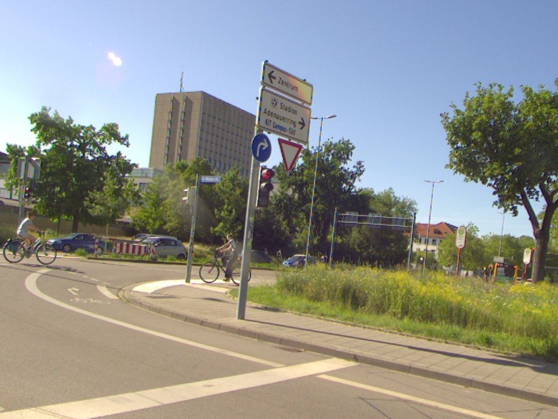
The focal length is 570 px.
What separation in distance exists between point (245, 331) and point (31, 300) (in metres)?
4.86

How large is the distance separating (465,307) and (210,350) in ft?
23.3

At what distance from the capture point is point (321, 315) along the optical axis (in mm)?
13353

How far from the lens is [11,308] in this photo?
10805mm

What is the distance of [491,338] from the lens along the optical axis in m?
11.3

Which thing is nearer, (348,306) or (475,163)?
(348,306)

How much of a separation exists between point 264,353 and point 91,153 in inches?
2035

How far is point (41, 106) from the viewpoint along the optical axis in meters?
52.7

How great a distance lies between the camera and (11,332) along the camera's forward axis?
8433mm

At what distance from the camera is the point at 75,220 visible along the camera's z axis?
5825 cm

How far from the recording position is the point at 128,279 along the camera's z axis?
61.7ft

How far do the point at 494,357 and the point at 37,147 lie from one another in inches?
2012

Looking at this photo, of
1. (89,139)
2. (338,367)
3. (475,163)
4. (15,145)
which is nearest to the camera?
(338,367)

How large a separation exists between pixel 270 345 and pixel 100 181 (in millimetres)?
50306

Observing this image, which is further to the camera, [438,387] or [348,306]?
[348,306]

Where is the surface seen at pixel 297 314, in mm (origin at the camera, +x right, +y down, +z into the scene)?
(446, 2438, 13641)

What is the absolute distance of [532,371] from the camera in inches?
369

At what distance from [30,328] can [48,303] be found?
336 cm

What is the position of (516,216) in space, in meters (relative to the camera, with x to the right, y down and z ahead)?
(10.73, 0.32, 25.42)

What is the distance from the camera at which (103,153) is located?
191ft

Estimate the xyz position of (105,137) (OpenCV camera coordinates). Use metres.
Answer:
(-16.89, -6.70, 57.77)

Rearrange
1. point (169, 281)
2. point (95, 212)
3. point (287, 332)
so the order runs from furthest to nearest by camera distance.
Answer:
point (95, 212)
point (169, 281)
point (287, 332)

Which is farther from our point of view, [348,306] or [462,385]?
[348,306]
